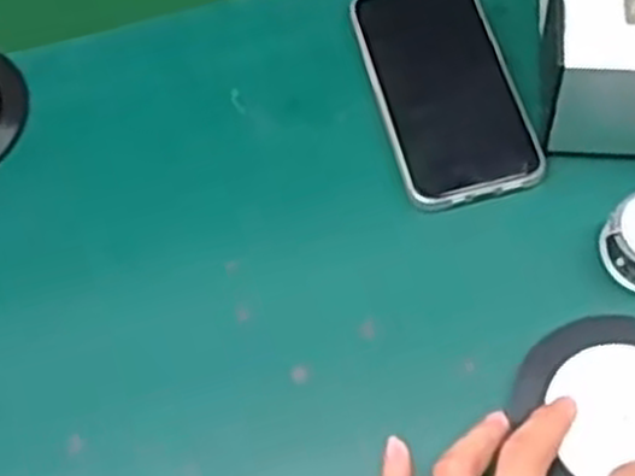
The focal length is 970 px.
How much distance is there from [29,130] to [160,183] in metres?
0.09

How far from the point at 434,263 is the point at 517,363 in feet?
0.21

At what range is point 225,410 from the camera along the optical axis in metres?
0.47

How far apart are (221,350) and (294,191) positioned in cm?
9.5

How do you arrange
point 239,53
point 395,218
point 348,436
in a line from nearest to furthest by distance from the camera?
point 348,436, point 395,218, point 239,53

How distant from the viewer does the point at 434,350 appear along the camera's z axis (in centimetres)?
47.4

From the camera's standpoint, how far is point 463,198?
19.71 inches

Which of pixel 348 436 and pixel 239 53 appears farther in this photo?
pixel 239 53

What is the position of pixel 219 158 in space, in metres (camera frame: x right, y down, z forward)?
(-0.054, -0.045, 0.536)

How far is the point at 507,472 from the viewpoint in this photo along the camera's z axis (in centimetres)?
40.4

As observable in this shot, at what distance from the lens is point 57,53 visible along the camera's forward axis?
1.913ft

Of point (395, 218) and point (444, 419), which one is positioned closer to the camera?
point (444, 419)

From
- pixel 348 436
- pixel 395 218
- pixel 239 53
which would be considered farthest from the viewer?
pixel 239 53

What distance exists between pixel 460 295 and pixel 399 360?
0.05 meters

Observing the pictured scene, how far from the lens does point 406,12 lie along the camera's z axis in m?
0.55

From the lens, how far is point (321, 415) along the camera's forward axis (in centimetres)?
46.2

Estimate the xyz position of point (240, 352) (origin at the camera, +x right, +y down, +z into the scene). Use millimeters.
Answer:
(-38, 56, 484)

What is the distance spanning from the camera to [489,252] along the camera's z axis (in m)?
0.49

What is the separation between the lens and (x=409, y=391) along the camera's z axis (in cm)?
46.4

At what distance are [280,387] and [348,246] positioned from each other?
0.266ft

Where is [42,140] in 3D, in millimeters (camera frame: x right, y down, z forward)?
(-158, -57, 557)

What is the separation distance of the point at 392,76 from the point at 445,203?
0.08 m
